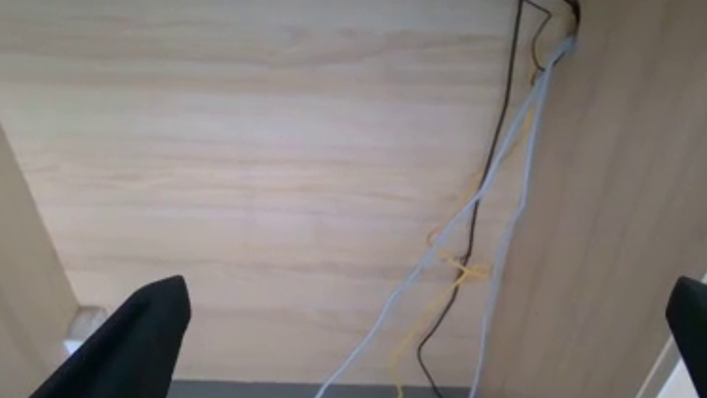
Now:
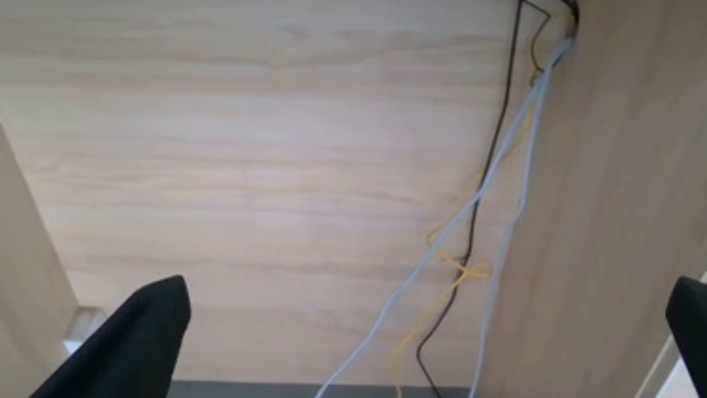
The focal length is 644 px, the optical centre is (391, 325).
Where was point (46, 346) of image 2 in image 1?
[46, 345]
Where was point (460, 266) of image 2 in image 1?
[461, 266]
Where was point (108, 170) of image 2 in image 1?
[108, 170]
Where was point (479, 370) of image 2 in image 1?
[480, 370]
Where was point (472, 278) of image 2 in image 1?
[472, 277]
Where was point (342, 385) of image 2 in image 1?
[342, 385]
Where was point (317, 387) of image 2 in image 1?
[318, 387]
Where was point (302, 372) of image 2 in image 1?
[303, 372]
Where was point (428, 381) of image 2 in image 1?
[429, 381]
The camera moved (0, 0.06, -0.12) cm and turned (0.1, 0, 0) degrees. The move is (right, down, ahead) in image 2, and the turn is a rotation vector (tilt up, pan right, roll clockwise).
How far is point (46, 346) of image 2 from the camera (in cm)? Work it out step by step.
In image 1: (46, 345)
Lens distortion: small
Without the rotation = (46, 345) rotated by (-0.1, 0, 0) degrees = (46, 346)
Disparity in x = 46 - 46 = 0 px, too small to triangulate
Depth ≈ 99.7 cm
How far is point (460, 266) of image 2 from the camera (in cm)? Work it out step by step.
In image 1: (461, 266)
Lens distortion: small
Without the rotation = (461, 266) rotated by (-0.1, 0, 0) degrees = (461, 267)
Disparity in x = 461 - 460 = 1 px, too small to triangulate
Depth ≈ 102.1 cm
